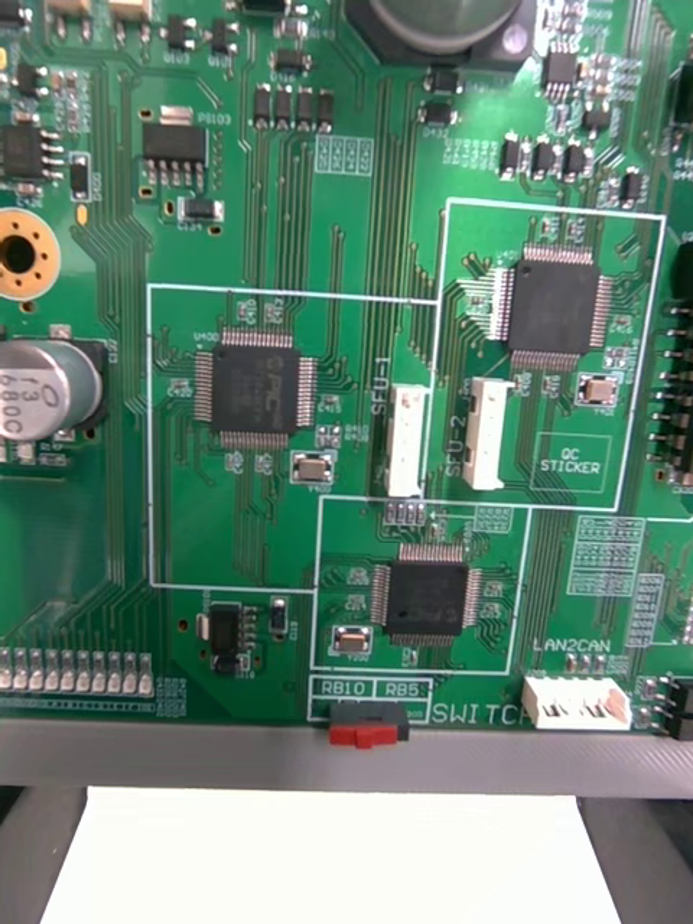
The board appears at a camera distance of 2.5 inches.
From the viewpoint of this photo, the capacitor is 2.2 inches away.
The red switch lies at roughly 2.8 inches from the camera.
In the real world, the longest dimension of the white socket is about 0.5 inches.
